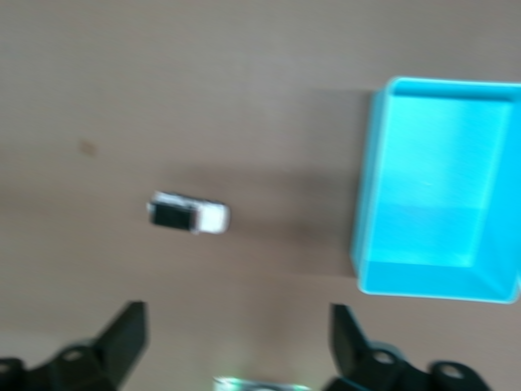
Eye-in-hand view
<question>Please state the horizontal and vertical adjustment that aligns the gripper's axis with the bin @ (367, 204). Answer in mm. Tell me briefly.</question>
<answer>The move is 177 mm right and 9 mm up.</answer>
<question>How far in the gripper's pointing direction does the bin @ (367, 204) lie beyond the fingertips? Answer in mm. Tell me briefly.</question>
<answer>Something like 325 mm.</answer>
